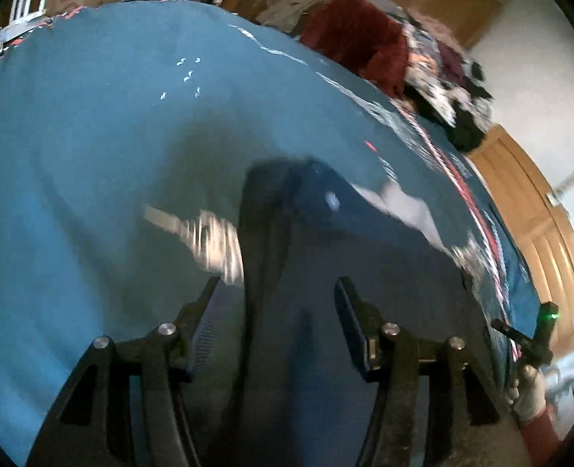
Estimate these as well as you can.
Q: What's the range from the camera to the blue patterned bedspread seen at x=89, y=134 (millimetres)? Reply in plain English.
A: The estimated depth of the blue patterned bedspread seen at x=89, y=134 from the camera is 117 millimeters.
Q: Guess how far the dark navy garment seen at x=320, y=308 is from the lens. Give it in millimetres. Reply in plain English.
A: The range from the camera to the dark navy garment seen at x=320, y=308 is 146 millimeters.
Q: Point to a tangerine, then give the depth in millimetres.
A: The camera can't see the tangerine from here.
